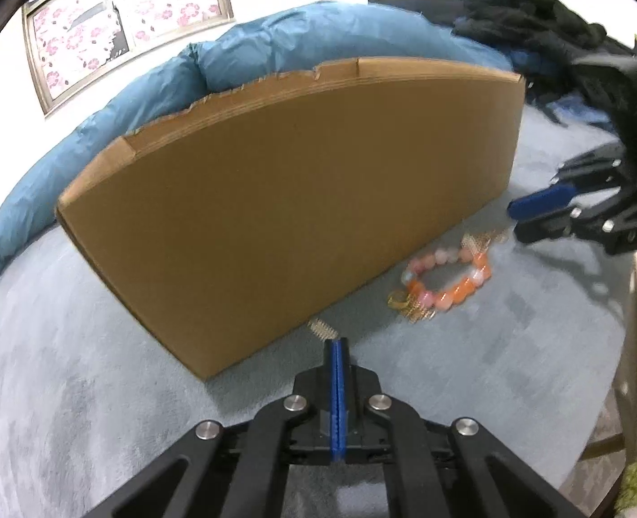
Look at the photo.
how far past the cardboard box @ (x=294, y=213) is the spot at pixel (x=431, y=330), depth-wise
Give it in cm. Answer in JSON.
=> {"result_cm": 2.4}
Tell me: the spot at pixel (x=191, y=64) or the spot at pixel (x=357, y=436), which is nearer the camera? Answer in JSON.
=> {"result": "spot at pixel (x=357, y=436)"}
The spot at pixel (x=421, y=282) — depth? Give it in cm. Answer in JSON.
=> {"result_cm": 15.6}
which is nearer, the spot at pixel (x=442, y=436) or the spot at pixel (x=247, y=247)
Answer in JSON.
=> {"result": "spot at pixel (x=442, y=436)"}
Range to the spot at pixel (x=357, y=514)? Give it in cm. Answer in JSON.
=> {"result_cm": 7.2}
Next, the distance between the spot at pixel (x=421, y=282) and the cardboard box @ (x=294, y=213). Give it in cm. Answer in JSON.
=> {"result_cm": 9.1}
